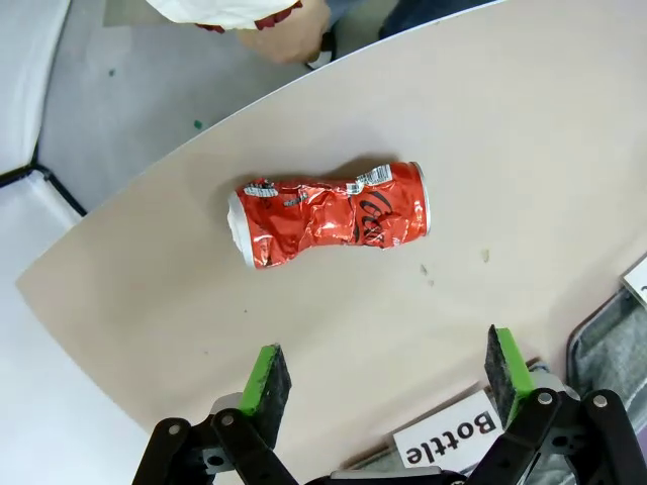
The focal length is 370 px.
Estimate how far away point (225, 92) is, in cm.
98.0
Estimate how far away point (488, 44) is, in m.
0.227
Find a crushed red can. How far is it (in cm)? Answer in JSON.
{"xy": [329, 214], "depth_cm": 22.1}
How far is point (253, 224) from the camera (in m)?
0.209
